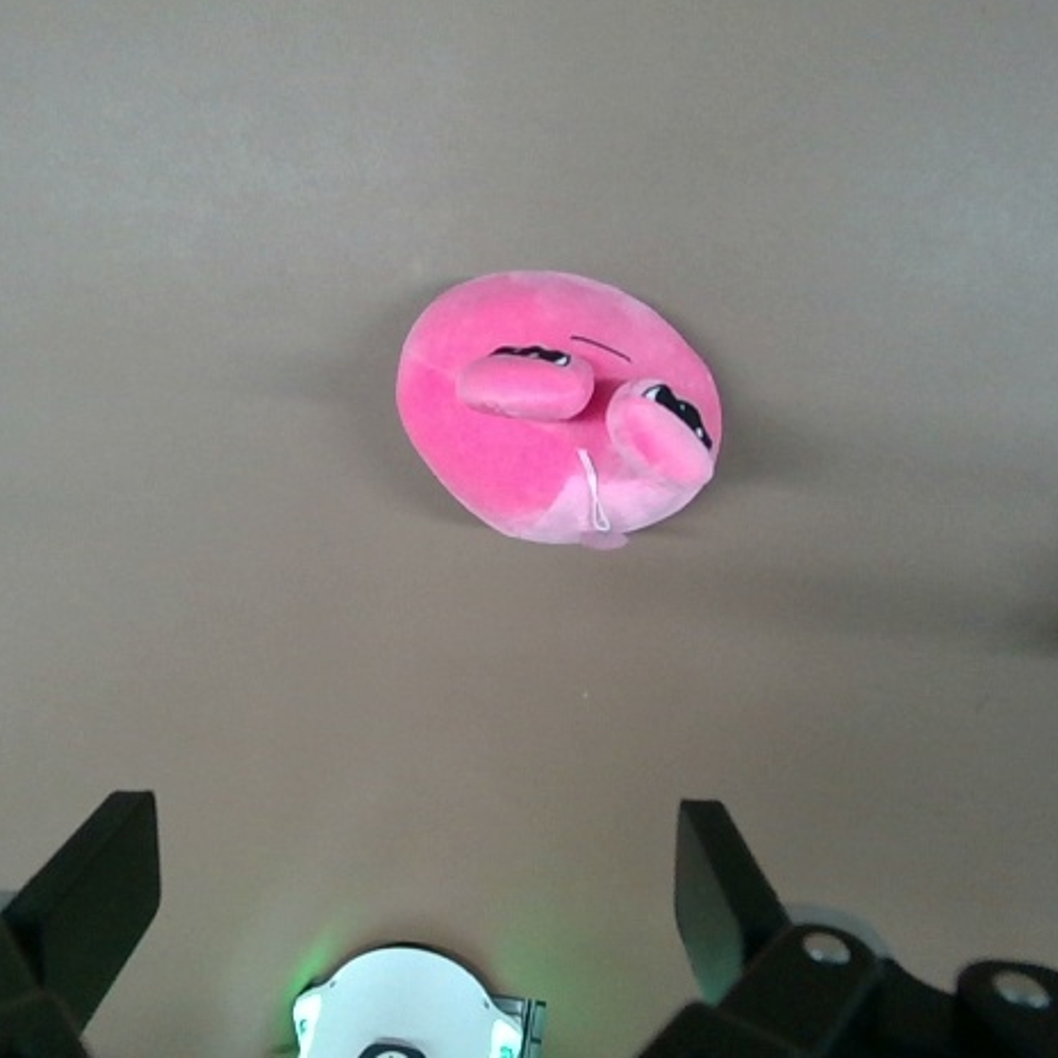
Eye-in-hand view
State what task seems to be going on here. probably picking up the soft toy
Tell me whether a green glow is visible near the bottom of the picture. yes
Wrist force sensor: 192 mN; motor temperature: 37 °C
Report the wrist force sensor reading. 192 mN
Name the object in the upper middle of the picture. a pink plush toy
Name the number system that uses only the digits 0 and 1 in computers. binary
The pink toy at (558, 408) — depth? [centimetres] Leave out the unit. 39.2
